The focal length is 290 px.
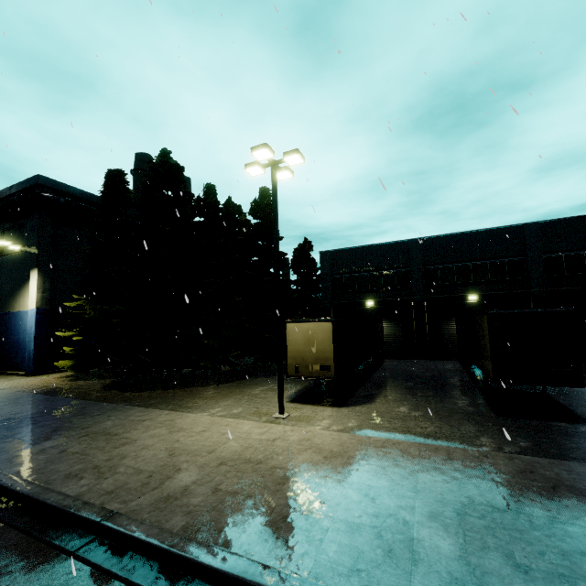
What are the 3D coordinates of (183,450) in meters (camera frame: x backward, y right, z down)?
(-7.84, -2.93, 4.22)

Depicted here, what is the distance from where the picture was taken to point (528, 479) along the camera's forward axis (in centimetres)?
590

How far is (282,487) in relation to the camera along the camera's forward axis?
233 inches

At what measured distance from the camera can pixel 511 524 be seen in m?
4.66

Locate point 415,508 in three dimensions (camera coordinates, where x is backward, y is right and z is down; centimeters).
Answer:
(-513, 214, 377)

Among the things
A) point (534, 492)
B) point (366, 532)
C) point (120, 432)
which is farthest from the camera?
point (120, 432)

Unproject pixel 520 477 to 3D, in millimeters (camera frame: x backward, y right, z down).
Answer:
(-5980, 4644, 3766)

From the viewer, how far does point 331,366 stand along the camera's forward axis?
11906 millimetres

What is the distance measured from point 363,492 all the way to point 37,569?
5.40 meters

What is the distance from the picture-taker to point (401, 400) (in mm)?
12438

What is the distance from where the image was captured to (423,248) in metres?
24.7

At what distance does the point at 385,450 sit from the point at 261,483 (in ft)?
10.7

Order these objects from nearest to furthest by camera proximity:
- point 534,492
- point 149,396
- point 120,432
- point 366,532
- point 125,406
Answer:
point 366,532
point 534,492
point 120,432
point 125,406
point 149,396

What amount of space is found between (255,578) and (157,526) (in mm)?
2075

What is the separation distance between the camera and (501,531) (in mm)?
4516

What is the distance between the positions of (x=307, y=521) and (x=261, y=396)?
9212mm

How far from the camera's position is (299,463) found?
6.89m

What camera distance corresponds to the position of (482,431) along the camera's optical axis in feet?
28.9

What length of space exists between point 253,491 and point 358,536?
88.2 inches

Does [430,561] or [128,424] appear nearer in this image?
[430,561]

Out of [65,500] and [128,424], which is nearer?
[65,500]

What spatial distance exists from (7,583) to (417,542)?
5981 millimetres
